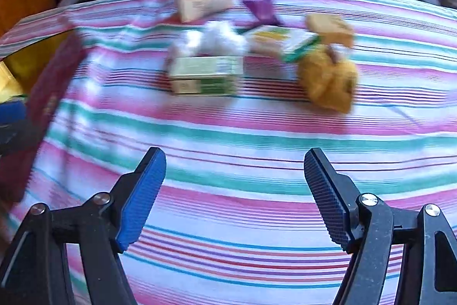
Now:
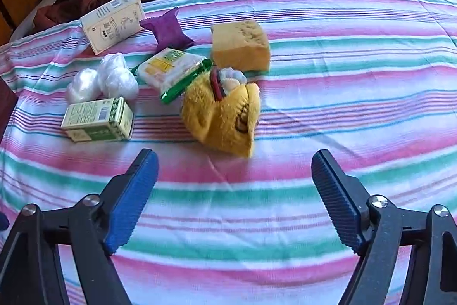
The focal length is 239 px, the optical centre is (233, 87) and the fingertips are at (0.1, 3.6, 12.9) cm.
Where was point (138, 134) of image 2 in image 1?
[246, 91]
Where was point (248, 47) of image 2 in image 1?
[342, 33]
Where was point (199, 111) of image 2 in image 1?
[319, 72]
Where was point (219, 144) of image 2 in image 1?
[326, 102]
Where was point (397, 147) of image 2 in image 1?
[445, 123]
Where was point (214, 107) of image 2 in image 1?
[331, 71]
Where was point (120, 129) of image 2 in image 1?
[233, 84]
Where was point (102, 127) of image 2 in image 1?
[217, 80]
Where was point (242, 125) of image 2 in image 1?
[349, 88]
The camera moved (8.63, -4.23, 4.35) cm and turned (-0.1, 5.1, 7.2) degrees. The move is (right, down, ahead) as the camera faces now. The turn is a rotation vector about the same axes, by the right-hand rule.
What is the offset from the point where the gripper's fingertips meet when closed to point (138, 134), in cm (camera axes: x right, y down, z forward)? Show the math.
In image 1: (246, 91)
Lens distortion: too large to triangulate
Depth by eye: about 22.0 cm
Right of the camera: about -9.4 cm
Down from the camera: about 4.6 cm
Offset = (right, down, depth) - fingertips = (-9.4, 4.6, 22.0) - (0.1, 3.6, 12.9) = (-9.5, 1.0, 9.1) cm
Between the fingers? no
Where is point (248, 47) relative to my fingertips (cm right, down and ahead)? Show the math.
In image 1: (342, 33)
Lens distortion: too large to triangulate
Depth by eye: about 24.2 cm
Right of the camera = (x - centre x) * depth / focal length = (248 - 233) * 24.2 / 239 = 1.5 cm
Down from the camera = (y - centre y) * depth / focal length = (47 - 87) * 24.2 / 239 = -4.1 cm
Offset = (right, down, depth) - fingertips = (1.5, -4.1, 24.2) - (0.1, 3.6, 12.9) = (1.4, -7.7, 11.3) cm
Between the fingers? no
